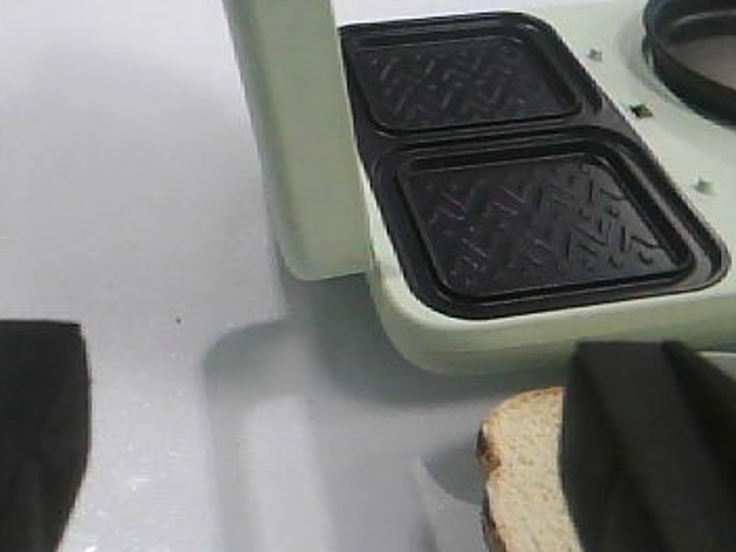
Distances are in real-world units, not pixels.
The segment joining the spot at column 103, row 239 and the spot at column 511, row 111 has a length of 22.1cm.
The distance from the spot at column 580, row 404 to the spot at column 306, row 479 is 32.3cm.
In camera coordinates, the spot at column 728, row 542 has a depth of 8.6cm.
